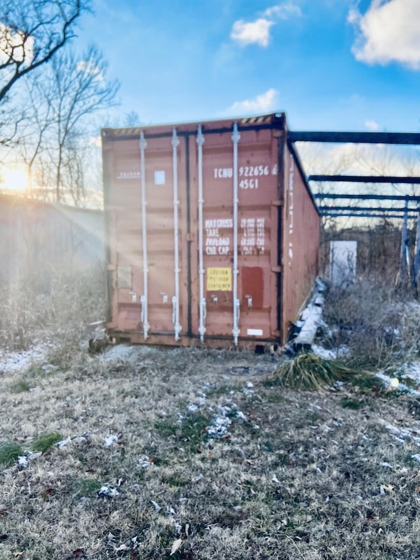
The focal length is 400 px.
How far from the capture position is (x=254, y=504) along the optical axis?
264 cm

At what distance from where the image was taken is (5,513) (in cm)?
257

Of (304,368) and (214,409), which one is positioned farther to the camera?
(304,368)

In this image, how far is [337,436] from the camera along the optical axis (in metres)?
3.56

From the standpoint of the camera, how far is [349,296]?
9078 mm

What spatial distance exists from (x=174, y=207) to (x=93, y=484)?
4079mm

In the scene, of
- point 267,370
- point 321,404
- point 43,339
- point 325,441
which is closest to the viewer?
point 325,441

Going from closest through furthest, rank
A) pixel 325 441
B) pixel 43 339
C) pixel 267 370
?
pixel 325 441
pixel 267 370
pixel 43 339

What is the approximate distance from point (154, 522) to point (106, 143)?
5.36 m

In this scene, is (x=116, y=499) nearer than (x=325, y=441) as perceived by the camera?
Yes

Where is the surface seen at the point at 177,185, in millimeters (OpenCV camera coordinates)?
(-485, -1410, 5984)

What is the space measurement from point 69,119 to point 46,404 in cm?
1845

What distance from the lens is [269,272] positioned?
5.77 meters

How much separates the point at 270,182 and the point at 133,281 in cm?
256

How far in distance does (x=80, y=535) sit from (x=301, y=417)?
2.28 metres

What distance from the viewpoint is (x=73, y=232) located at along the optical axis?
1606 centimetres

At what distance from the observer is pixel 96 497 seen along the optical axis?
8.95ft

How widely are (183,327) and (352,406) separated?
108 inches

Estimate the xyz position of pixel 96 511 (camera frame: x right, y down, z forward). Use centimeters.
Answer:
(-73, 149, 259)

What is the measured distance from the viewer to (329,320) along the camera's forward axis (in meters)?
8.01

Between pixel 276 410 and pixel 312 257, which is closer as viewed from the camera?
pixel 276 410

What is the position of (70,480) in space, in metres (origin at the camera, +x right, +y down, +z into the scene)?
(-1.01, 1.46, 2.92)

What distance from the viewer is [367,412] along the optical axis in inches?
161
